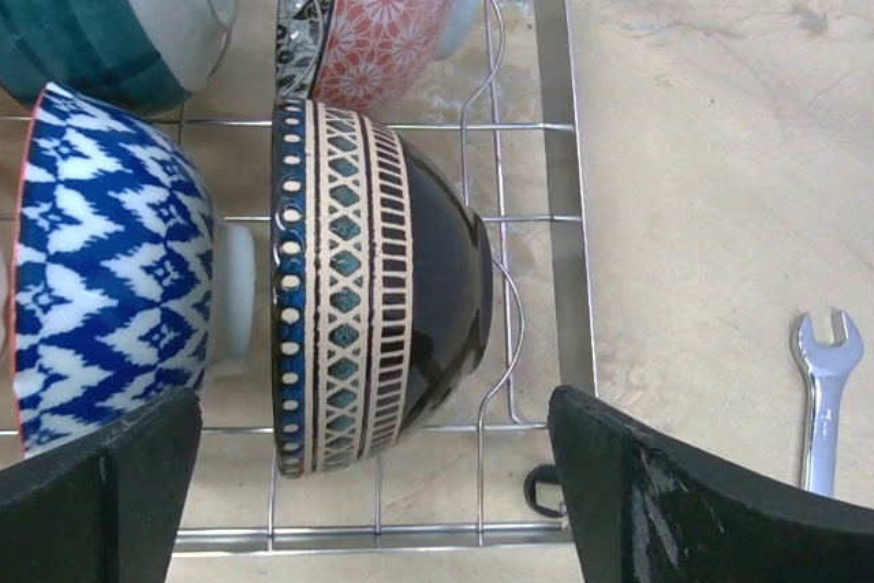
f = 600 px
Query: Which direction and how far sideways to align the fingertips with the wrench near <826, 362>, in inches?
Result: 8.5 to the right
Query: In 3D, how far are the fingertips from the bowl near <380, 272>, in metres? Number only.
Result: 0.033
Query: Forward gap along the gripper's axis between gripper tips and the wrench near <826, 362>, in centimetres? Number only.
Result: 8.5
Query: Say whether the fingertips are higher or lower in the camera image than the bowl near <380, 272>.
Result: lower
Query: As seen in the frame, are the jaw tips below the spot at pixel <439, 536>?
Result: no
